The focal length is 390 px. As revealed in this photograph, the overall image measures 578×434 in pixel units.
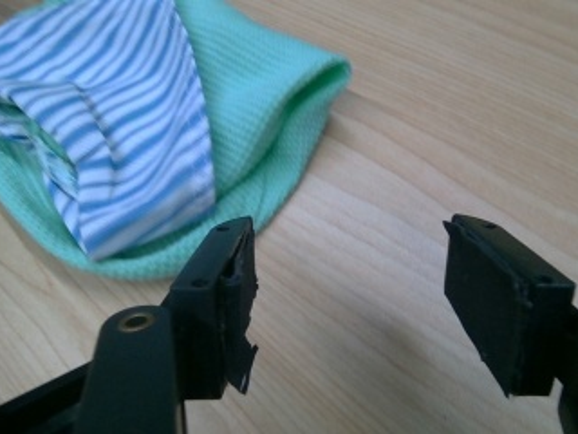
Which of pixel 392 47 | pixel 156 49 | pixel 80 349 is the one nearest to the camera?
pixel 80 349

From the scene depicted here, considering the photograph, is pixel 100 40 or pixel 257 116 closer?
pixel 257 116

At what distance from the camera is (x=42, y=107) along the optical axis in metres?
0.147

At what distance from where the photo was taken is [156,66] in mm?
160

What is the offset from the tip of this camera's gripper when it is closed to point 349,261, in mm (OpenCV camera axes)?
(5, 10, 30)

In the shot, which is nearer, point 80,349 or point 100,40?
point 80,349

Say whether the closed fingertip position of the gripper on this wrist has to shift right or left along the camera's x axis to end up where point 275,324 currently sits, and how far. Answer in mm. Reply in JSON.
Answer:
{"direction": "left", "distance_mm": 21}

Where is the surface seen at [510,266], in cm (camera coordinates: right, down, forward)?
(4.1, 0.9, 6.9)

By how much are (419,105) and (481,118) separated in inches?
1.05

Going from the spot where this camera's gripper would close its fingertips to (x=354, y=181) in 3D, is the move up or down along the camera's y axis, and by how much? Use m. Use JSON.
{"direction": "up", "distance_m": 0.021}

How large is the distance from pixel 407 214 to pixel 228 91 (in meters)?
0.082

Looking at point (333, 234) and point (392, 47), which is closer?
point (333, 234)

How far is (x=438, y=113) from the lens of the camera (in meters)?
0.167

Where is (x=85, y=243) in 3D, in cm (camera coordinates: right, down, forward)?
(-6.5, 0.8, 13.2)

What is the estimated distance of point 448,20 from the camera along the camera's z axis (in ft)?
0.635

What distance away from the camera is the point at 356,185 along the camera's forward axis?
0.156m

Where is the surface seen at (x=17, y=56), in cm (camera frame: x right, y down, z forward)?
(-11.3, -6.7, 17.1)

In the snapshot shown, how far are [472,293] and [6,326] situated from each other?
15.3 cm

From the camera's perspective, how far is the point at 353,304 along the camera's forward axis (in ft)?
0.442

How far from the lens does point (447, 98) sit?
0.171 m

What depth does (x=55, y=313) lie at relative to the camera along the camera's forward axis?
14.4cm

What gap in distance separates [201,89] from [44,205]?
75mm

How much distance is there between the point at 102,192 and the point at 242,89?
0.202 feet

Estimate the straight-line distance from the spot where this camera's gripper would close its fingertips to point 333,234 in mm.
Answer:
36

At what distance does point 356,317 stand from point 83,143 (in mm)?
113

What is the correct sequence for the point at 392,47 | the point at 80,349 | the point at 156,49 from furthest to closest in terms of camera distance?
the point at 392,47 → the point at 156,49 → the point at 80,349

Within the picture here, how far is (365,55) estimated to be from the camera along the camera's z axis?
0.188 metres
